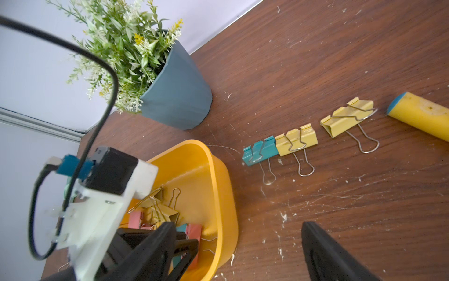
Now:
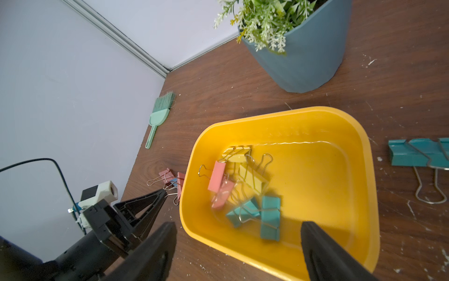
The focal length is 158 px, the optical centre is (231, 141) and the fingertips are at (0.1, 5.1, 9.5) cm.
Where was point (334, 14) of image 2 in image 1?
[176, 74]
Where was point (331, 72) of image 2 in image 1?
[205, 109]
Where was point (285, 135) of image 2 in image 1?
[177, 169]
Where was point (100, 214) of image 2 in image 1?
out of view
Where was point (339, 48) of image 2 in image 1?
[200, 93]
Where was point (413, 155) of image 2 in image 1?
[254, 154]
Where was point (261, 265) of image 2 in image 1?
out of view
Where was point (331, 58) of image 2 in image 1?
[197, 101]
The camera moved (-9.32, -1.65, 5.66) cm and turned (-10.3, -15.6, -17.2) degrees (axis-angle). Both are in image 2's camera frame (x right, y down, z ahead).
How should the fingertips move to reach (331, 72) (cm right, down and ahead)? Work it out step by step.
Same point in image 1: (205, 109)
Lens distortion: small
Corrected for the turn = (205, 109) rotated by (10.3, 15.6, 17.2) degrees = (263, 78)
Disparity in x = 263 - 331 = -68 px
Pixels from centre = 263 - 231 = 32 px
Depth = (focal length × move right - pixels from centre × move ahead) / disparity = (158 × (-9.32) - 32 × 5.66) / (-68) = (-1472.56 - 181.12) / (-68) = -1653.68 / (-68) = 24.3 cm
Right of the camera ≈ 15.3 cm
Down from the camera ≈ -9.9 cm
From the fingertips = (right, down, depth) - fingertips = (15.3, -9.9, 24.3) - (0.1, 5.1, 9.5) = (15.2, -15.0, 14.8) cm
Between the fingers? no
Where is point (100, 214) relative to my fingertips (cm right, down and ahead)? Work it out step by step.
Same point in image 1: out of view, so can't triangulate
Depth ≈ 22.4 cm
Right of the camera ≈ -18.8 cm
Down from the camera ≈ 9.7 cm
From the fingertips = (right, down, depth) - fingertips = (-18.8, 9.7, 22.4) - (0.1, 5.1, 9.5) = (-18.9, 4.6, 12.9) cm
Between the fingers? no
